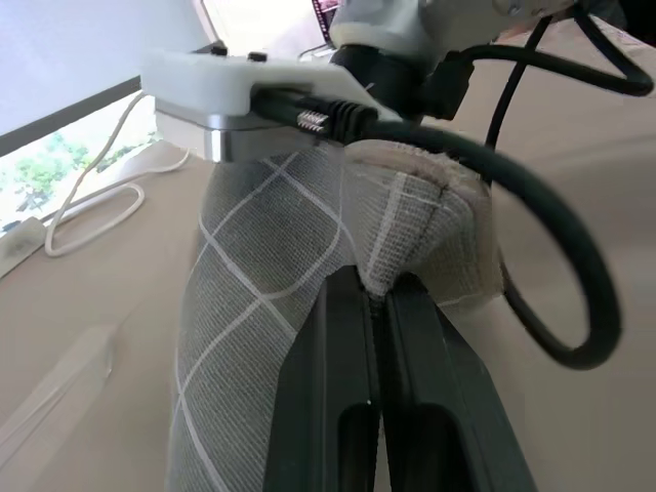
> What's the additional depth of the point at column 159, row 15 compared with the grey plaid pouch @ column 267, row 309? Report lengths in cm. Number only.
90.4
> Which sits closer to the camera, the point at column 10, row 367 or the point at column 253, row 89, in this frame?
point at column 253, row 89
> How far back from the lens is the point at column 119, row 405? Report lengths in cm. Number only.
19.5
